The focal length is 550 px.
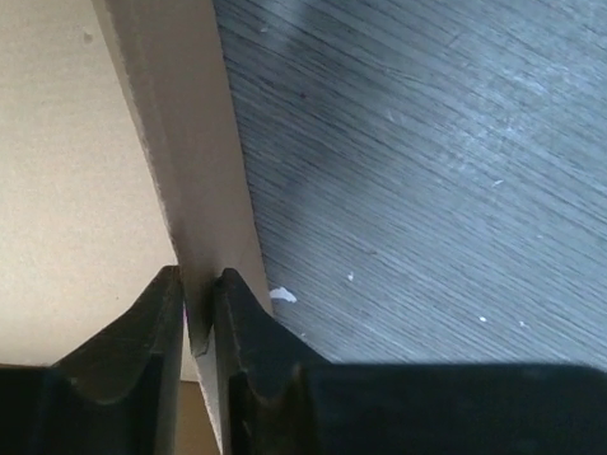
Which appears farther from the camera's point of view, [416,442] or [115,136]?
[115,136]

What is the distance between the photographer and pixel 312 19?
0.150 meters

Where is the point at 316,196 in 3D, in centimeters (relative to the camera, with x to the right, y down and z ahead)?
(0.3, -1.0, 17.9)

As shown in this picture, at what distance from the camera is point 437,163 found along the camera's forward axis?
16.7 centimetres

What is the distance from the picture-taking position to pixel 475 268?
7.25 inches

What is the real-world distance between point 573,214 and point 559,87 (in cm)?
3.8

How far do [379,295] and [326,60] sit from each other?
0.272ft

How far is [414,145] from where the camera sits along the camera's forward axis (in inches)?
6.50

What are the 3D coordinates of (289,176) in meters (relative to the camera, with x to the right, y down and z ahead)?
(-0.005, -0.016, 0.176)

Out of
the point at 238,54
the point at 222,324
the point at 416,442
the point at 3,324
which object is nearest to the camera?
the point at 416,442

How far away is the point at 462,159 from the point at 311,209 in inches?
1.86

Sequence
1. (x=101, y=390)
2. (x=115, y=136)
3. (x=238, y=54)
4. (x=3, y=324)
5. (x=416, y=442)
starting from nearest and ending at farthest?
(x=416, y=442), (x=101, y=390), (x=238, y=54), (x=115, y=136), (x=3, y=324)

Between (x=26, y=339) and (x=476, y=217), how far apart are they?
8.10 inches

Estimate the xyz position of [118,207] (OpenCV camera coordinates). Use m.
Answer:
(-0.069, -0.007, 0.197)

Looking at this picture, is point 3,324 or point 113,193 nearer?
point 113,193

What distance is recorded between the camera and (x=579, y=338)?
7.55 inches

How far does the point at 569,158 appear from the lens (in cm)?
16.1

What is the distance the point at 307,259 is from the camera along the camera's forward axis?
0.193m

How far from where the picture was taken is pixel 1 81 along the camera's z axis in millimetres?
173

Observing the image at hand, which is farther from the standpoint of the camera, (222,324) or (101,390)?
(222,324)

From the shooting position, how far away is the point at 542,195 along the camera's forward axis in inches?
6.59

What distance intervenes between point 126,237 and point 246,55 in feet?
0.285

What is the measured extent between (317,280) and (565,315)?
77 mm
